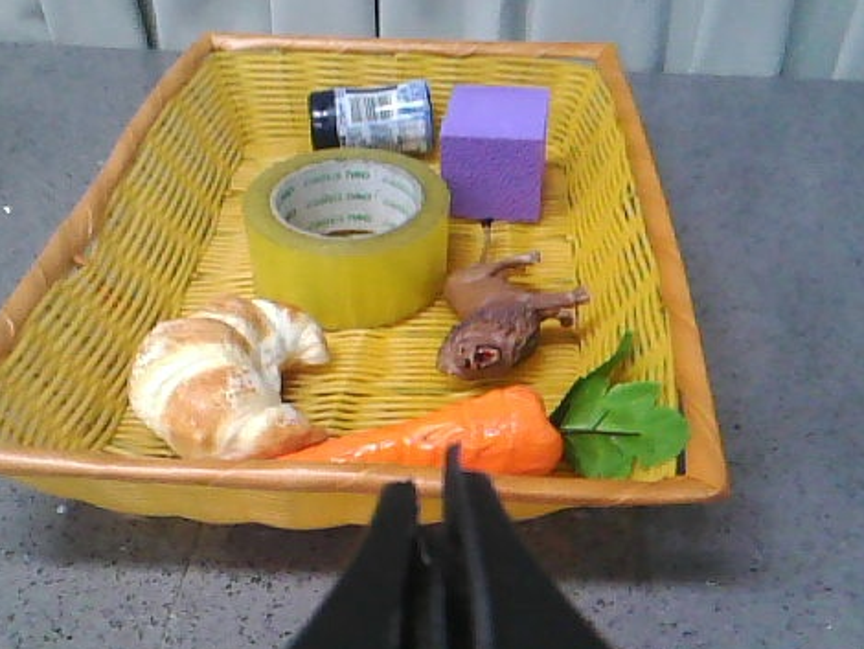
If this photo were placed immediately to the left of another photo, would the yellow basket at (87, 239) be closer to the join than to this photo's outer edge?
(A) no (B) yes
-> (A) no
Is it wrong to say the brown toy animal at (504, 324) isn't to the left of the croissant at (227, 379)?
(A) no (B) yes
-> (A) no
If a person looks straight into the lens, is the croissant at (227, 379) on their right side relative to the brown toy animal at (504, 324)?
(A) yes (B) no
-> (A) yes
